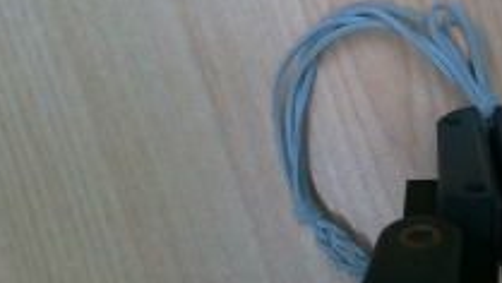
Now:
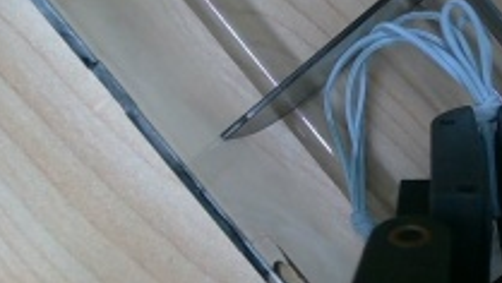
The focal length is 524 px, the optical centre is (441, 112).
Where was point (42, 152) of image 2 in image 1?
out of view
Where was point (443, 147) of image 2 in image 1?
on the gripper
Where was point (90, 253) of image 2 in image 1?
out of view
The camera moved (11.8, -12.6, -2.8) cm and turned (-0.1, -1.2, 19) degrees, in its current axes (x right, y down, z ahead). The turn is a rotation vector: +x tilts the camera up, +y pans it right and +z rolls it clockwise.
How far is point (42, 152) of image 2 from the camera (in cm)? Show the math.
Match in image 1: out of view, so can't triangulate
Estimated depth ≈ 13.5 cm
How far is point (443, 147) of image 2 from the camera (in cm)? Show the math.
Match in image 1: it moves with the camera, so can't triangulate
Estimated depth ≈ 8.8 cm
